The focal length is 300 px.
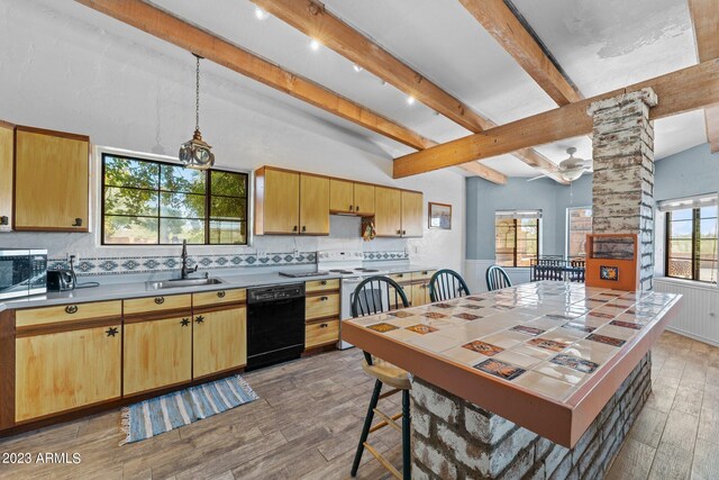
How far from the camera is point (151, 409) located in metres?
2.31

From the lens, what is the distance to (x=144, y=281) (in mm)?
2889

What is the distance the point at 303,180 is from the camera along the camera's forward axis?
3600 mm

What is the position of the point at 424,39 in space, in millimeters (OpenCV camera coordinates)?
(523, -1619, 2416)

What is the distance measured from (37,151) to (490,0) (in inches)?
131

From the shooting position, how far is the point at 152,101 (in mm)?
2967

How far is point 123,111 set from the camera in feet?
9.25

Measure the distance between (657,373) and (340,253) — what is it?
3674 mm

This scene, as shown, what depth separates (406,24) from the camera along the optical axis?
89.6 inches

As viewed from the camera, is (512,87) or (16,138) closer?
(16,138)

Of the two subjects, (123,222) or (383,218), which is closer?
(123,222)

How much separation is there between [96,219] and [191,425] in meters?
2.01

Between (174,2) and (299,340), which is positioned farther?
(299,340)

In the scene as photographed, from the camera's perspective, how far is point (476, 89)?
3.04 meters

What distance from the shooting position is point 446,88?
308 centimetres

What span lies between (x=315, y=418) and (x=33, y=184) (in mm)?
2734

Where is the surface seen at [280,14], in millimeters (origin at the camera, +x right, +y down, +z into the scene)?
(-550, -1569, 2074)

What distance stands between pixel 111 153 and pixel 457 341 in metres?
3.43

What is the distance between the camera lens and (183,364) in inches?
100

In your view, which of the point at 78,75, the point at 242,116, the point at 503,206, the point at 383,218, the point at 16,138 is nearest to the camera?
the point at 16,138

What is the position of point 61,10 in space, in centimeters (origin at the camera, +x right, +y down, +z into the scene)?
(-249, -192, 249)

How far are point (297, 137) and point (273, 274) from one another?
5.91ft

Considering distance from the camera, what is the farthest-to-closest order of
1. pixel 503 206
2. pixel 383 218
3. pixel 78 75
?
pixel 503 206
pixel 383 218
pixel 78 75
